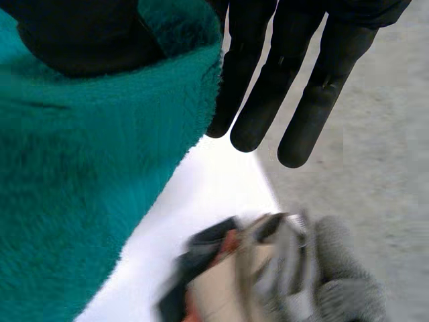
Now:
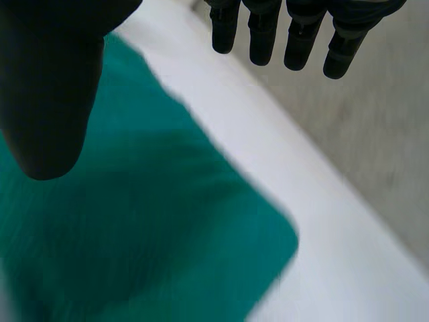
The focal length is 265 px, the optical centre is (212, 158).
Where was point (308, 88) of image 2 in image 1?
out of view
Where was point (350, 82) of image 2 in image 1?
out of view
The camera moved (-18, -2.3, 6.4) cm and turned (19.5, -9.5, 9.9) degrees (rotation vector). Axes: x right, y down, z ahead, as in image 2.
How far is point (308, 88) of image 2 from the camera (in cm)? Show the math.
Same point in image 1: out of view, so can't triangulate
Depth by eye ≈ 66.6 cm
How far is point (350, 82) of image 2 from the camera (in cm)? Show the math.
Same point in image 1: out of view, so can't triangulate
Depth by eye ≈ 60.7 cm
